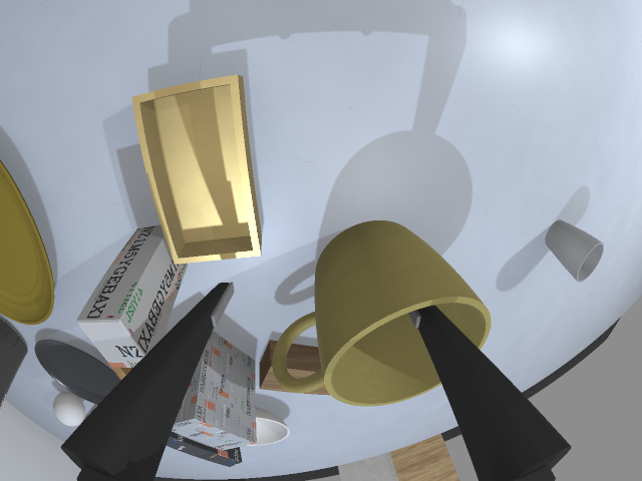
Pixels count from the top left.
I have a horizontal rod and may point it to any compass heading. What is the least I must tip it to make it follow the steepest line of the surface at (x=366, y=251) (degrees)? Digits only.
85
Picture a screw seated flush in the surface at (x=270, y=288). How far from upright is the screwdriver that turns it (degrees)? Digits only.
0
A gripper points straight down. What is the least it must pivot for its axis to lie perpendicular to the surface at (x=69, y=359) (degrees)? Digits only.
0
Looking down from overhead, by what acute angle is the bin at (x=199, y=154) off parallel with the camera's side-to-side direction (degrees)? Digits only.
88
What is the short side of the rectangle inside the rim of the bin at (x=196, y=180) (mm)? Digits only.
48
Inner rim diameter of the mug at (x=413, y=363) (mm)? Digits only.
92
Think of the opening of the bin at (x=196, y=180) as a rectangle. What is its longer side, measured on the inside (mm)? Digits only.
93
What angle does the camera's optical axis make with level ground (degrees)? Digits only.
58
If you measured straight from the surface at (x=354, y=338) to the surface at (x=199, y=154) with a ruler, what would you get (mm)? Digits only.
128
